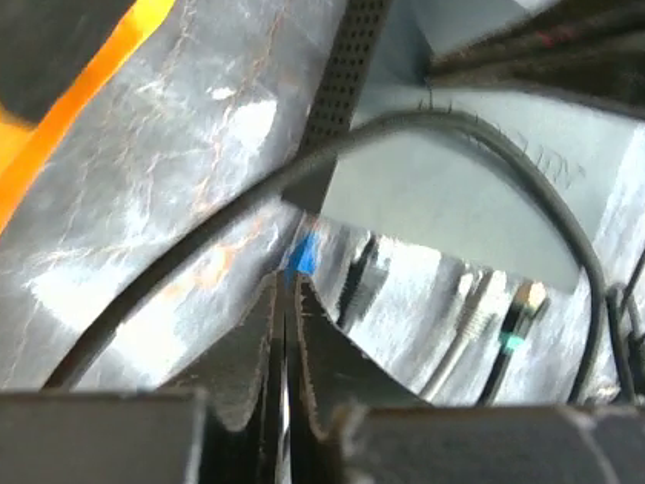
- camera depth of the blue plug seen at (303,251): 0.226 metres.
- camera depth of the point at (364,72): 0.197 metres.
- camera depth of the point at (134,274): 0.197 metres.
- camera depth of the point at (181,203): 0.199 metres.
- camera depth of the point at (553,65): 0.162 metres.
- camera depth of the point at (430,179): 0.225 metres.
